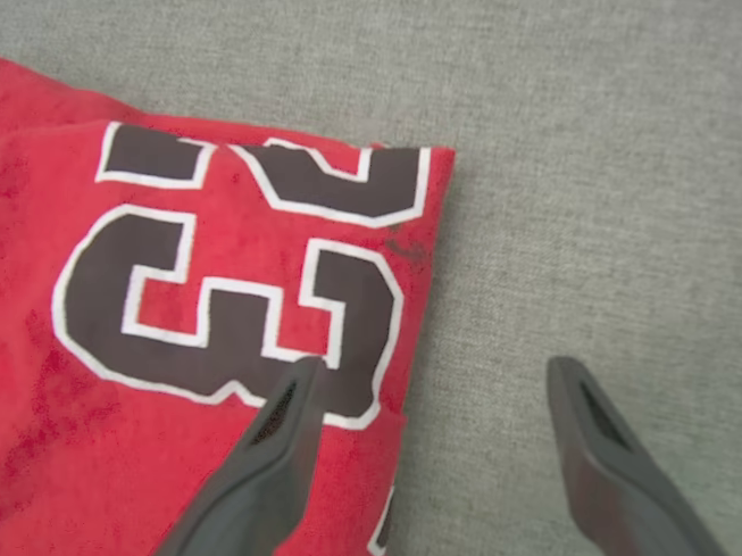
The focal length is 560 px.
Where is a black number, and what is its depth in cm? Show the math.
Pixel: (347, 180)
Opposite edges: (257, 179), (423, 189)
Apparent span = √((423 - 257)² + (189 - 179)²) = 166 px
Physical span ≈ 4.0 cm
Depth = focal length · physical span / apparent span = 560 · 4.0 / 166 = 13.5 cm
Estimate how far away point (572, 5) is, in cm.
16.5
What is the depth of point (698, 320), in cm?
14.5
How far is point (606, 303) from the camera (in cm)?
15.0
